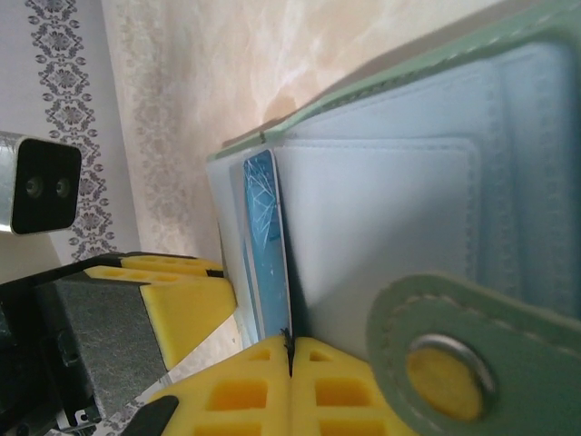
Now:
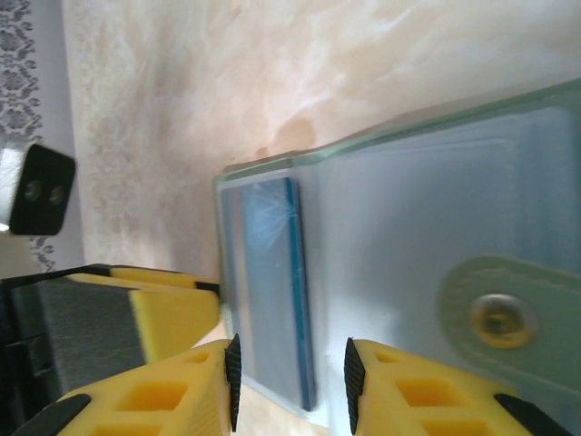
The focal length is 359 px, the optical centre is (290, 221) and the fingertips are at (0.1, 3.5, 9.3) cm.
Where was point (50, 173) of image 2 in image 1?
[50, 167]
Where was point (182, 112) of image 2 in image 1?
[188, 98]
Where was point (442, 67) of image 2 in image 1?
[423, 14]
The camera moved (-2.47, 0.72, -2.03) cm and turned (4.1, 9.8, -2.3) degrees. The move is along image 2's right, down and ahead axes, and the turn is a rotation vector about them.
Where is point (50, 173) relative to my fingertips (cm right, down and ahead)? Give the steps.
In image 1: (50, 167)
Lens distortion: small
Corrected for the turn = (50, 167) rotated by (-4.1, -9.8, 2.3) degrees = (-46, 175)
Disparity in x = -46 - 50 = -96 px
Pixels from centre = -46 - 290 = -336 px
Depth = (focal length * move right - pixels from centre * move ahead) / disparity = (359 * (-2.47) - (-336) * (-2.03)) / (-96) = (-886.73 - 682.08) / (-96) = -1568.81 / (-96) = 16.3 cm
Right of the camera = (x - centre x) * depth / focal length = (50 - 290) * 16.3 / 359 = -10.9 cm
Down from the camera = (y - centre y) * depth / focal length = (173 - 221) * 16.3 / 359 = -2.2 cm
Offset = (right, down, depth) - fingertips = (-10.9, -2.2, 16.3) - (0.1, 3.5, 9.3) = (-11.0, -5.7, 7.0) cm
Is that point where the fingertips would close? no
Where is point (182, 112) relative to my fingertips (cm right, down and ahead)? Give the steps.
In image 1: (188, 98)
Lens distortion: small
Corrected for the turn = (188, 98) rotated by (-4.1, -9.8, 2.3) degrees = (126, 114)
Disparity in x = 126 - 182 = -56 px
Pixels from centre = 126 - 290 = -164 px
Depth = (focal length * move right - pixels from centre * move ahead) / disparity = (359 * (-2.47) - (-164) * (-2.03)) / (-56) = (-886.73 - 332.92) / (-56) = -1219.65 / (-56) = 21.8 cm
Right of the camera ≈ -6.7 cm
Down from the camera ≈ -6.7 cm
Offset = (right, down, depth) - fingertips = (-6.7, -6.7, 21.8) - (0.1, 3.5, 9.3) = (-6.8, -10.2, 12.5) cm
Is that point where the fingertips would close? no
